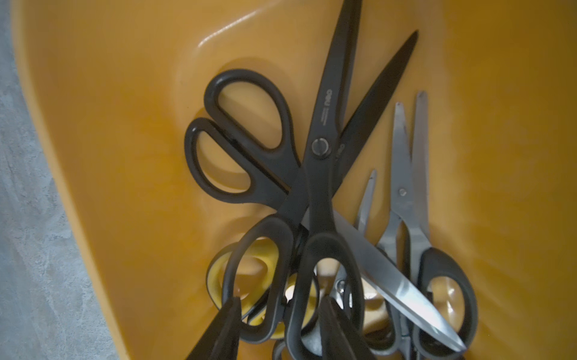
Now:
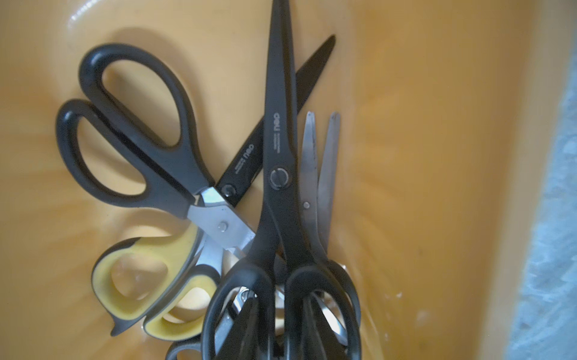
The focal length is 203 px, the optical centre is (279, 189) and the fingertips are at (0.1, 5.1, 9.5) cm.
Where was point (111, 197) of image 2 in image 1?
[222, 195]
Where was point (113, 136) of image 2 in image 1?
[227, 143]
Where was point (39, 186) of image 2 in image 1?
[168, 194]
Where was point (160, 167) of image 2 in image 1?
[264, 168]
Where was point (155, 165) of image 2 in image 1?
[260, 166]
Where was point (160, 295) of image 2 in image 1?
[261, 296]
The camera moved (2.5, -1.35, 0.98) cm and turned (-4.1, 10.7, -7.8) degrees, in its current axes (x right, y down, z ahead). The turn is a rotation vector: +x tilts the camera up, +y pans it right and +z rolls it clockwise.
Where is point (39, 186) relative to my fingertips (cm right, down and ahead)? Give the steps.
In image 1: (168, 194)
Lens distortion: small
Corrected for the turn = (168, 194) rotated by (4.1, -10.7, 7.8) degrees = (113, 159)
Shift in x = 113 - 39 = 74 px
Pixels from centre = 113 - 279 = -166 px
Depth = (focal length * move right - pixels from centre * move ahead) / shift = (203 * 2.5 - (-166) * 0.98) / 74 = (507.5 - (-162.68)) / 74 = 670.18 / 74 = 9.1 cm
Right of the camera = (x - centre x) * depth / focal length = (39 - 279) * 9.1 / 203 = -10.8 cm
Down from the camera = (y - centre y) * depth / focal length = (186 - 189) * 9.1 / 203 = -0.1 cm
From the fingertips = (right, down, depth) - fingertips = (-10.8, -0.1, 9.1) - (0.1, 5.1, 9.5) = (-10.9, -5.2, -0.4) cm
Between the fingers? no
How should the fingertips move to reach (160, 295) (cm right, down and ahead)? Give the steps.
In image 1: (261, 296)
Lens distortion: small
Corrected for the turn = (261, 296) rotated by (4.1, -10.7, 7.8) degrees = (209, 276)
Shift in x = 209 - 160 = 49 px
Pixels from centre = 209 - 279 = -70 px
Depth = (focal length * move right - pixels from centre * move ahead) / shift = (203 * 2.5 - (-70) * 0.98) / 49 = (507.5 - (-68.6)) / 49 = 576.1 / 49 = 11.8 cm
Right of the camera: about -7.0 cm
Down from the camera: about 5.8 cm
From the fingertips = (right, down, depth) - fingertips = (-7.0, 5.8, 11.8) - (0.1, 5.1, 9.5) = (-7.1, 0.7, 2.3) cm
Between the fingers? no
